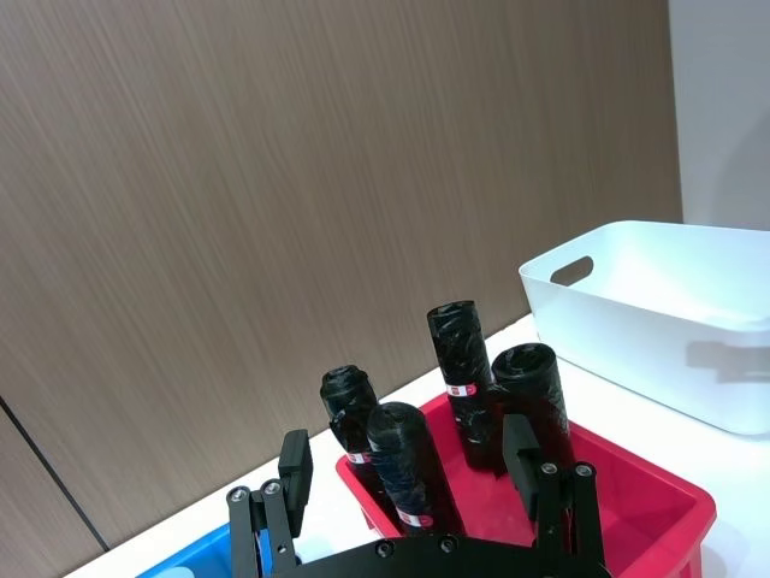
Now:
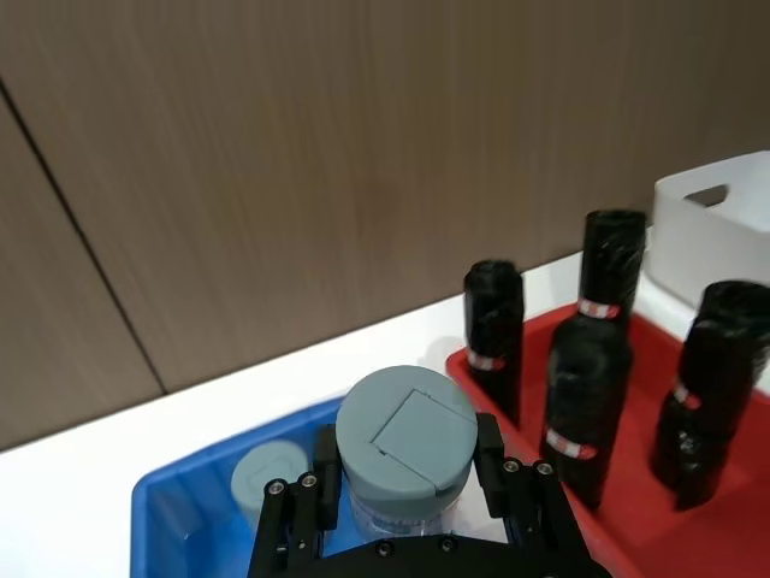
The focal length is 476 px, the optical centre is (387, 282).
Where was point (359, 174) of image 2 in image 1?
[255, 313]
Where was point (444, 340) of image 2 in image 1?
hidden
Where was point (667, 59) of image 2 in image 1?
[506, 168]
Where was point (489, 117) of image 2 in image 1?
[361, 244]
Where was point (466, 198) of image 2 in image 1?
[360, 313]
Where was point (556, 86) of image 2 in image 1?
[414, 208]
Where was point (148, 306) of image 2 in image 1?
[80, 465]
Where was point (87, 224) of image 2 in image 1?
[15, 402]
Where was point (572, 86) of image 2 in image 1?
[428, 205]
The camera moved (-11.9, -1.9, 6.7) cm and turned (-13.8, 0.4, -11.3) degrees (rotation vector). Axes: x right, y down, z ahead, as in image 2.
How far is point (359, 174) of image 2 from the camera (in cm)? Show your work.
In image 1: (255, 313)
Lens distortion: small
Corrected for the turn = (255, 313) rotated by (13.8, -0.4, 11.3) degrees = (257, 170)
Disparity in x = 257 − 359 = -102 px
Pixels from centre = 257 − 387 = -130 px
Depth = (focal length × move right − pixels from centre × move ahead) / disparity = (476 × (-11.9) − (-130) × 6.7) / (-102) = (-5664.4 − (-871)) / (-102) = -4793.4 / (-102) = 47.0 cm
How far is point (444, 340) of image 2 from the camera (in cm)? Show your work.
In image 1: hidden, so can't triangulate
Depth ≈ 52.6 cm
